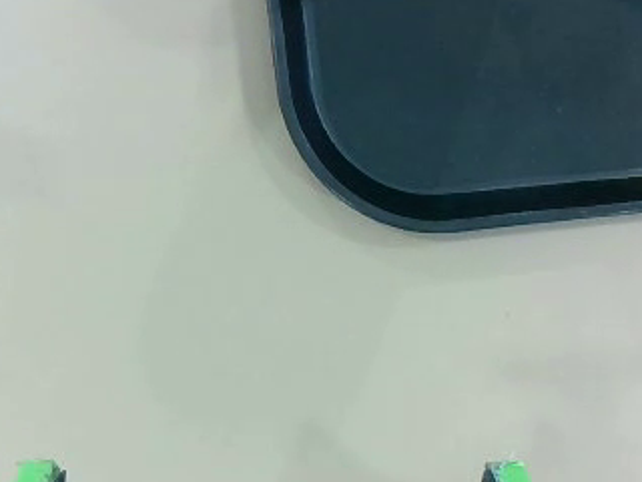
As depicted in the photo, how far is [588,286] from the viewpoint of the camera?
300mm

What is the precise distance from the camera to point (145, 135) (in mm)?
277

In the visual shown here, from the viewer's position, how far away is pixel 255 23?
10.98 inches

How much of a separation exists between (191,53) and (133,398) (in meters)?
0.14

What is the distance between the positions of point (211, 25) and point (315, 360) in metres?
0.14

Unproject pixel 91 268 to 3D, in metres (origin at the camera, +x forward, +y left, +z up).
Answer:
(0.278, 0.091, -0.010)

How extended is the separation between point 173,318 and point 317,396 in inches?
2.63

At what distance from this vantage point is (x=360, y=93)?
27.9cm

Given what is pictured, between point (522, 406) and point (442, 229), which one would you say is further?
point (522, 406)

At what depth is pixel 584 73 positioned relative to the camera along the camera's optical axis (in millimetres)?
288

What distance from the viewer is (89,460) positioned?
0.926ft

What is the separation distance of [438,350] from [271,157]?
4.08 inches

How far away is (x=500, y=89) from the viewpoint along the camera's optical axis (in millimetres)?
285

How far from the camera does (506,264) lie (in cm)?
29.6

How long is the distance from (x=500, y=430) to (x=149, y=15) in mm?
226

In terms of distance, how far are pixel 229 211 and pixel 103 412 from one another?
0.10 meters

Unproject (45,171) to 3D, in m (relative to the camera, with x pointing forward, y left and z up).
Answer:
(0.273, 0.109, 0.029)

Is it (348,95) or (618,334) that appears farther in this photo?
(618,334)

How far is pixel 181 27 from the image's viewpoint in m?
0.28

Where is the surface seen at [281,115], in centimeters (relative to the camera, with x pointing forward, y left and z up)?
(27.0, 1.4, 4.7)
